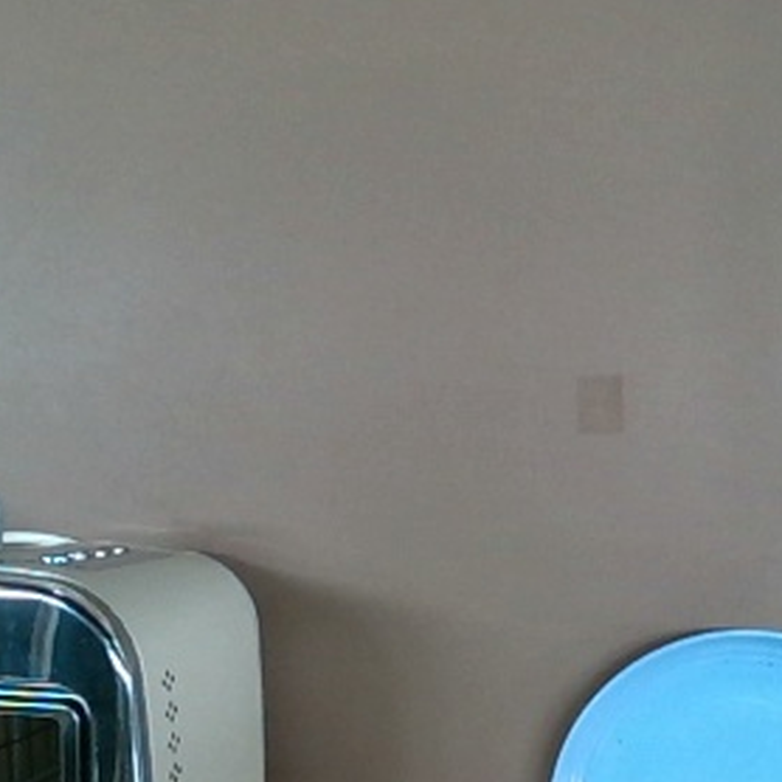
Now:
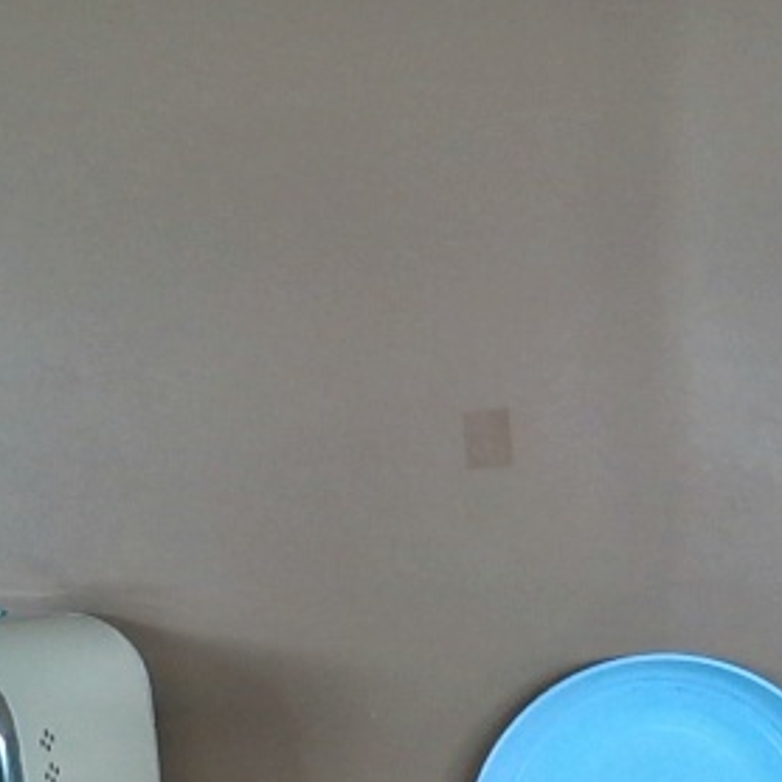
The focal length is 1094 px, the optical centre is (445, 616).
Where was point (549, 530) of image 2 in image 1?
[654, 499]
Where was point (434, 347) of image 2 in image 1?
[553, 311]
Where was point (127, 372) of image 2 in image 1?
[252, 320]
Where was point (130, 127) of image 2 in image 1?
[267, 75]
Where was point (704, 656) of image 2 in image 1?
out of view
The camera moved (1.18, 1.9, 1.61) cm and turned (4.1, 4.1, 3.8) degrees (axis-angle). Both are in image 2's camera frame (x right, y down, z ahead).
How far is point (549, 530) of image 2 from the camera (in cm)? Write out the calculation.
Match in image 1: (654, 499)
Lens distortion: small
Corrected for the turn = (654, 499) rotated by (-4.1, -4.1, -3.8) degrees = (567, 568)
Parallax in y = 568 - 530 = 38 px
Pixels from centre = 568 - 616 = -48 px
Depth = (focal length · move down - pixels from centre · move ahead) / parallax = (1094 · 1.9 - (-48) · 1.61) / 38 = (2078.6 - (-77.28)) / 38 = 2155.88 / 38 = 56.7 cm
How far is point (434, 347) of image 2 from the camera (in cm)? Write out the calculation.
Match in image 1: (553, 311)
Lens distortion: small
Corrected for the turn = (553, 311) rotated by (-4.1, -4.1, -3.8) degrees = (456, 391)
Parallax in y = 391 - 347 = 44 px
Pixels from centre = 391 - 616 = -225 px
Depth = (focal length · move down - pixels from centre · move ahead) / parallax = (1094 · 1.9 - (-225) · 1.61) / 44 = (2078.6 - (-362.25)) / 44 = 2440.85 / 44 = 55.5 cm
